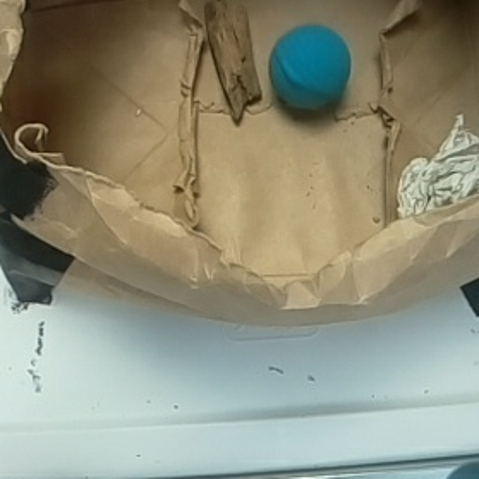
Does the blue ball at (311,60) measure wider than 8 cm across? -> no
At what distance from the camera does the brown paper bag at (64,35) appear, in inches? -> 12.2 in
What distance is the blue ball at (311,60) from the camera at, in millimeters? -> 272 mm
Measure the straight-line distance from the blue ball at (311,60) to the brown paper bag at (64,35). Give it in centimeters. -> 13.9 cm
